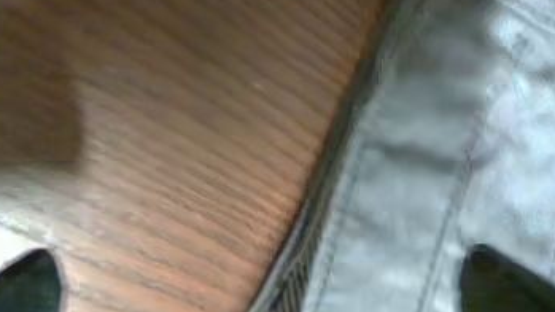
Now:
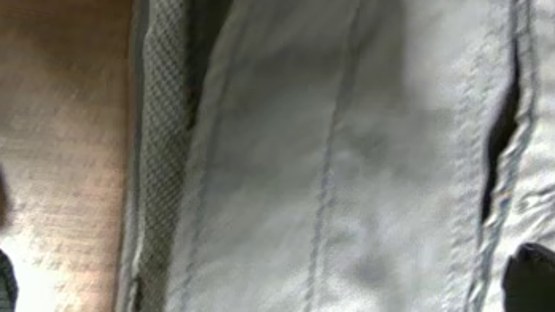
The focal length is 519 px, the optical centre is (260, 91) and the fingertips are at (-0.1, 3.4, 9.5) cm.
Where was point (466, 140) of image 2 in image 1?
out of view
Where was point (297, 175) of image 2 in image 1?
[411, 247]
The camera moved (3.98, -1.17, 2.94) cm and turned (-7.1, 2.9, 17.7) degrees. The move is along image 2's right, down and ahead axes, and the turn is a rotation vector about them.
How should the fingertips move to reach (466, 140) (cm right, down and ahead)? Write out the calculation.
Same point in image 1: out of view, so can't triangulate
Estimated depth ≈ 16.6 cm
Right of the camera = (x - centre x) × depth / focal length = (466 - 260) × 16.6 / 519 = 6.6 cm
Down from the camera = (y - centre y) × depth / focal length = (140 - 91) × 16.6 / 519 = 1.6 cm
Offset = (right, down, depth) - fingertips = (6.6, 1.6, 16.6) - (-0.1, 3.4, 9.5) = (6.7, -1.8, 7.1) cm
Between the fingers? no
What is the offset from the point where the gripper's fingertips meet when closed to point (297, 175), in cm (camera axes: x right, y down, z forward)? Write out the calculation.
Same point in image 1: (411, 247)
Lens distortion: small
Corrected for the turn = (411, 247) rotated by (7.1, -2.9, -17.7) degrees = (409, 132)
Disparity in x = 409 - 297 = 112 px
Pixels from centre = 409 - 260 = 149 px
Depth = (focal length × move right - pixels from centre × move ahead) / disparity = (519 × 3.98 - 149 × 2.94) / 112 = (2065.62 - 438.06) / 112 = 1627.56 / 112 = 14.5 cm
Right of the camera = (x - centre x) × depth / focal length = (297 - 260) × 14.5 / 519 = 1.0 cm
Down from the camera = (y - centre y) × depth / focal length = (175 - 91) × 14.5 / 519 = 2.3 cm
Offset = (right, down, depth) - fingertips = (1.0, 2.3, 14.5) - (-0.1, 3.4, 9.5) = (1.1, -1.1, 5.0) cm
Between the fingers? no
